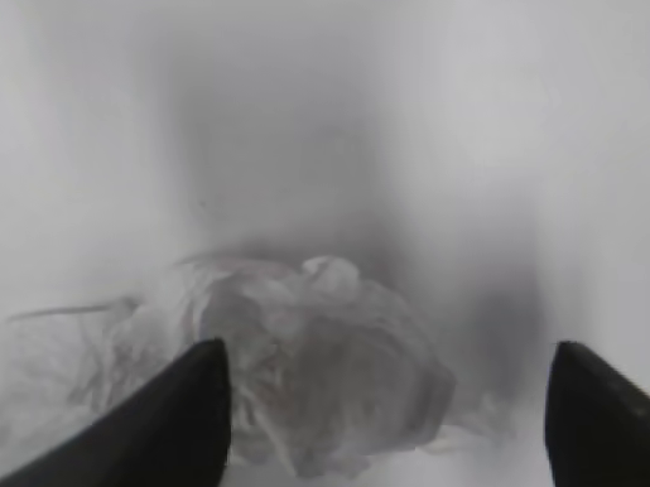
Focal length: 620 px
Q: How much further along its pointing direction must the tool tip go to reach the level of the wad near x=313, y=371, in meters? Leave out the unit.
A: 0.026
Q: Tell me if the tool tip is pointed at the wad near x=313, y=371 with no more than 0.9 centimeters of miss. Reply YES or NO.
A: NO
